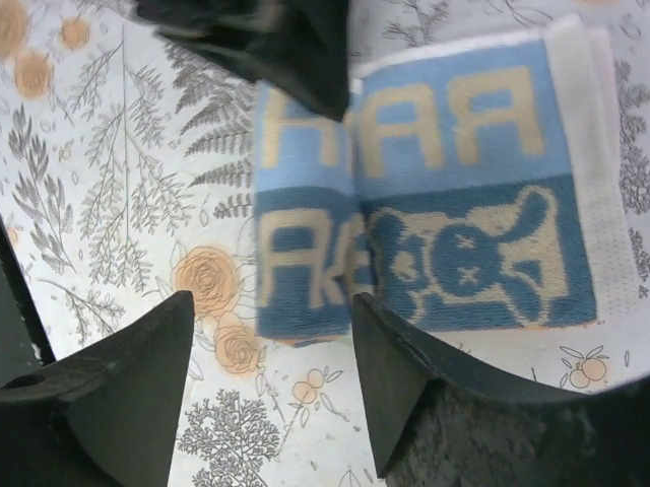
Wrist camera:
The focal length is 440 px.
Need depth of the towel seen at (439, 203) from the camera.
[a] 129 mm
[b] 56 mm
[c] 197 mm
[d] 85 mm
c
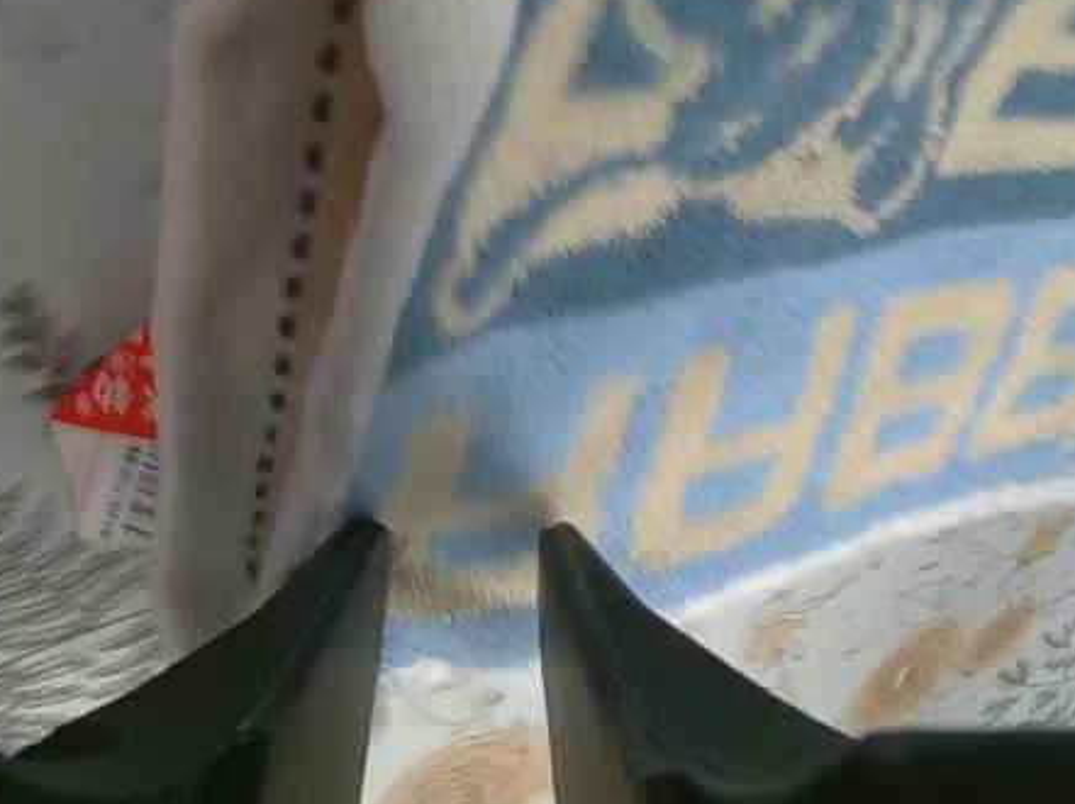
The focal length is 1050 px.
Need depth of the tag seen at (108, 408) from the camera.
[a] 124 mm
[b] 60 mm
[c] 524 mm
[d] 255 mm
a
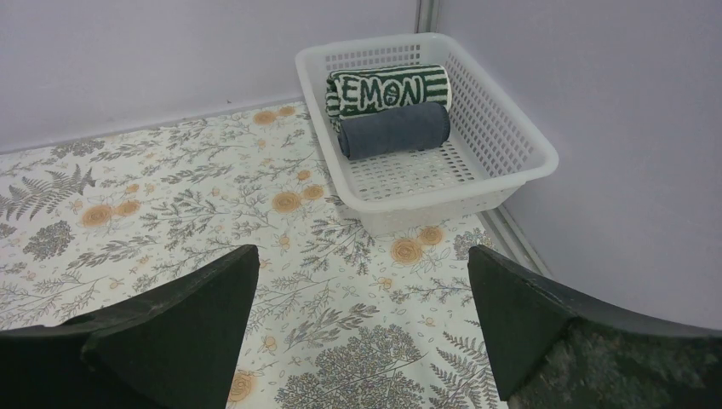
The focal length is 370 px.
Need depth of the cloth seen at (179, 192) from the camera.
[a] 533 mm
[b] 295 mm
a
